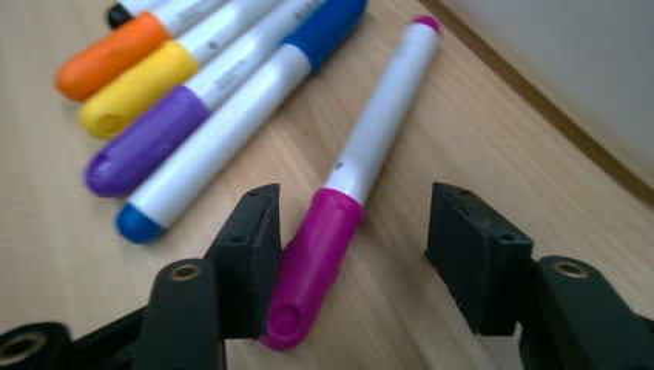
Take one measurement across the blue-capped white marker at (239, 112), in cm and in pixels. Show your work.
Physical size ≈ 1.5 cm
Endpoints: (227, 100), (256, 130)
Size in the image = sqrt((256 - 227)^2 + (130 - 100)^2) = 42 px
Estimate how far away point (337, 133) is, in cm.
13.0
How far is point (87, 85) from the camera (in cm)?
12.8
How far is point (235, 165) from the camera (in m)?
0.12
